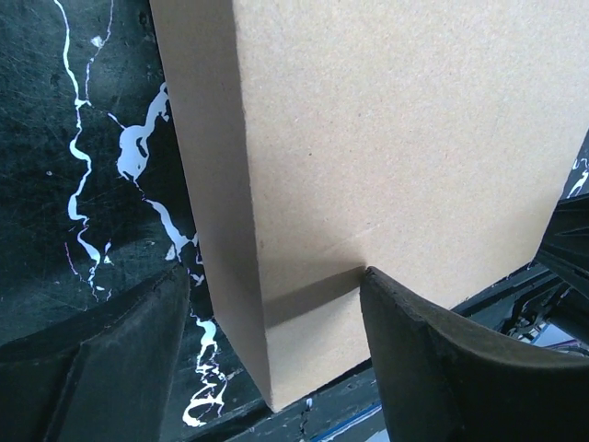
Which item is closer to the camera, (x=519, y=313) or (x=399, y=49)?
(x=399, y=49)

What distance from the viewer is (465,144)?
143mm

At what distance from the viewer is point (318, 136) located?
0.104 m

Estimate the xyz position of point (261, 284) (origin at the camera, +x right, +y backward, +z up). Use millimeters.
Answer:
(-10, -119, -19)

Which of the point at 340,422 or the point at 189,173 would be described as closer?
the point at 189,173

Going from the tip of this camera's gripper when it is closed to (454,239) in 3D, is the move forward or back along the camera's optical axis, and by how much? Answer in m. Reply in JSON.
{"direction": "forward", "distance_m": 0.024}

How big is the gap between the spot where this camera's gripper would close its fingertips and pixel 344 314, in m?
0.032

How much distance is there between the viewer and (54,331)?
0.082 meters

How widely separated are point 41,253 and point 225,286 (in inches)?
2.71

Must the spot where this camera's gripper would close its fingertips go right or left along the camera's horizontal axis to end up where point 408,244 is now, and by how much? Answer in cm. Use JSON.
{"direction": "right", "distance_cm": 5.1}

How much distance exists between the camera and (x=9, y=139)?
12.0 centimetres

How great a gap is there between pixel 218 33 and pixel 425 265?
0.125m

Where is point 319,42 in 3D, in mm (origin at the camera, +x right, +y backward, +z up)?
(6, -91, 41)

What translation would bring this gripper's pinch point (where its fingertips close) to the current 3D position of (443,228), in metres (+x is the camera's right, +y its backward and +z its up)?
(0.068, -0.014, 0.016)

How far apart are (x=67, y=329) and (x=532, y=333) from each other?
593 mm

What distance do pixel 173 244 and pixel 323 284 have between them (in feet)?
0.241

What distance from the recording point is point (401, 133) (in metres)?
0.121

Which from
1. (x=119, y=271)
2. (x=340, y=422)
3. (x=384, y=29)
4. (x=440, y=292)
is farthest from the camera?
(x=340, y=422)

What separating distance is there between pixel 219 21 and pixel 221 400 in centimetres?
22.6

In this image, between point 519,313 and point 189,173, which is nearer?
point 189,173

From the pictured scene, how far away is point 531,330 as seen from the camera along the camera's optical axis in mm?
527

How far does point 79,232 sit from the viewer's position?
0.480 feet

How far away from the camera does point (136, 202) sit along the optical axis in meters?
0.153

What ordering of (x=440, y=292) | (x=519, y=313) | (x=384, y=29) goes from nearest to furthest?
(x=384, y=29), (x=440, y=292), (x=519, y=313)

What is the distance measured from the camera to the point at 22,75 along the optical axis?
114 mm

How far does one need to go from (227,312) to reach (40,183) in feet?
0.277

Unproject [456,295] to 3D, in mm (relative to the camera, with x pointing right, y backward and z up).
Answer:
(82, -203, -37)
